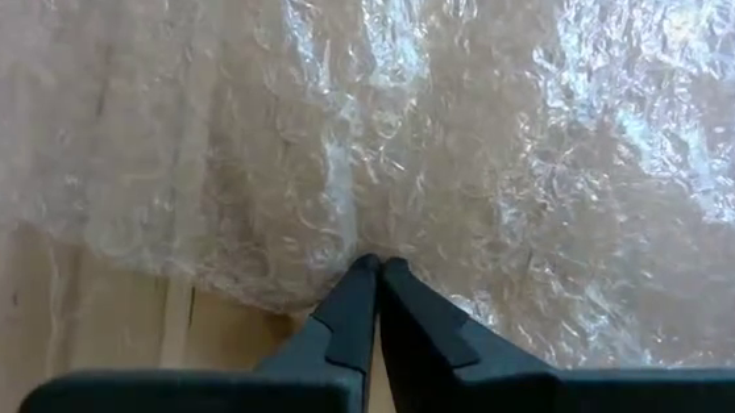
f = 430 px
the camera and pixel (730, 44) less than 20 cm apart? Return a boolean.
True
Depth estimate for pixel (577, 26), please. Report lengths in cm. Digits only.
10.3
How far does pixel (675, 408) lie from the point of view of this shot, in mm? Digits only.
37
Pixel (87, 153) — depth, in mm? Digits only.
78
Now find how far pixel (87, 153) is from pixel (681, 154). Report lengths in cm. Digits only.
13.2
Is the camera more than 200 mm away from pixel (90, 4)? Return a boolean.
False
